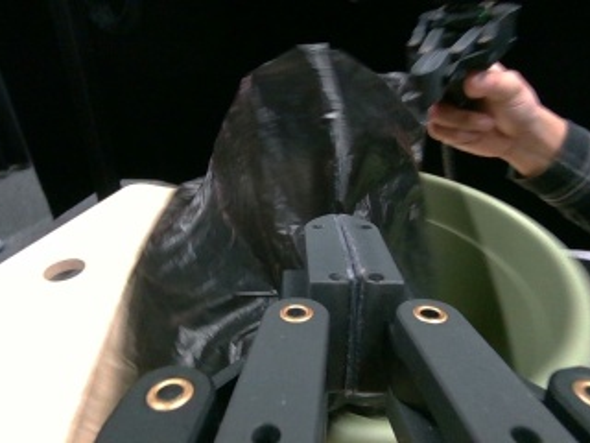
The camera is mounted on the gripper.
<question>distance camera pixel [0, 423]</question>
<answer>12.8 inches</answer>
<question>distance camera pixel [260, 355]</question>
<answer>2.4 inches</answer>
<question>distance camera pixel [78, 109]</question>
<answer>59.3 inches</answer>
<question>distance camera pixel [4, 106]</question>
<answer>88.8 inches</answer>
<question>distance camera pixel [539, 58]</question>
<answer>43.8 inches</answer>
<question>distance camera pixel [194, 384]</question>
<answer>2.3 inches</answer>
